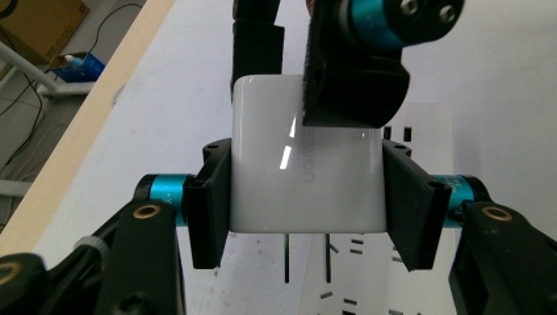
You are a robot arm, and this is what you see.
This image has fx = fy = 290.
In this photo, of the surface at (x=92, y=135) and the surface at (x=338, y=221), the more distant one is the surface at (x=92, y=135).
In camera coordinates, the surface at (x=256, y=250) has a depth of 23 centimeters.
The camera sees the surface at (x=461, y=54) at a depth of 26 centimeters.
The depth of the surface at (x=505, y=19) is 26 centimeters.
